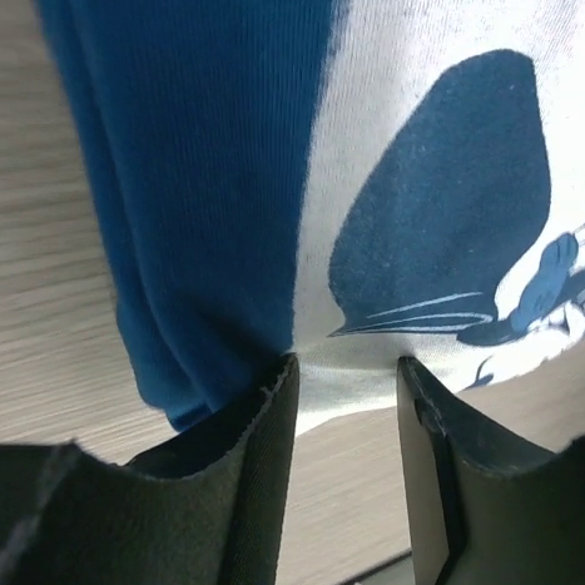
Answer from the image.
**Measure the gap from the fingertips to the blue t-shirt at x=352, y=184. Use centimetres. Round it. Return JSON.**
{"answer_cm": 6}

